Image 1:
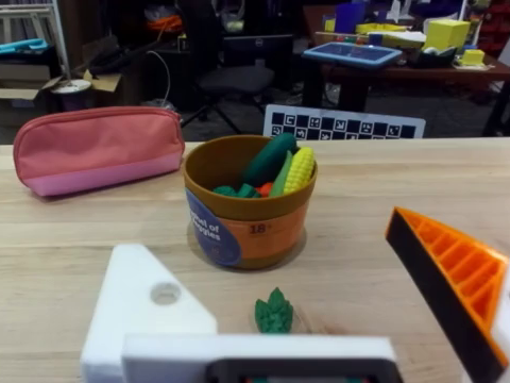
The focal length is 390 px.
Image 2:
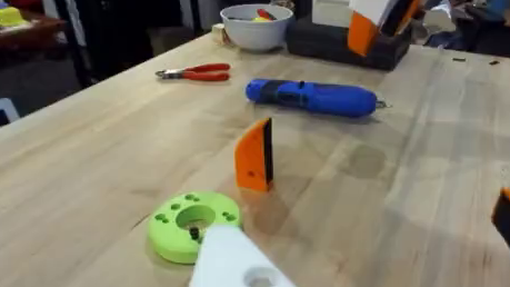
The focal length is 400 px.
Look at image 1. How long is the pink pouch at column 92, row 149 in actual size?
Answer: Around 9 inches, longest side.
